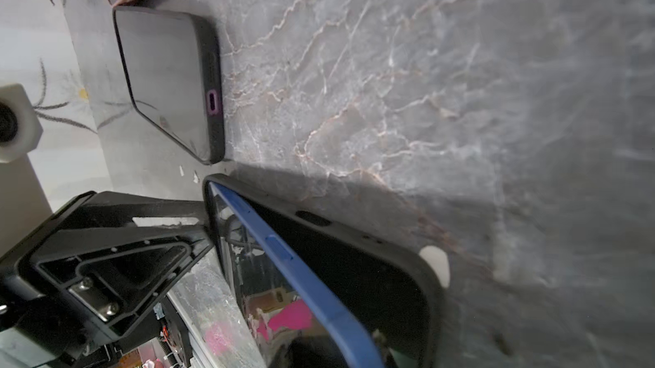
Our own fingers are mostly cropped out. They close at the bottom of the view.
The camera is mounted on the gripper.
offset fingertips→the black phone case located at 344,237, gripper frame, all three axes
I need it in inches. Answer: Right: 0.2 inches, up: 1.3 inches, forward: 0.8 inches
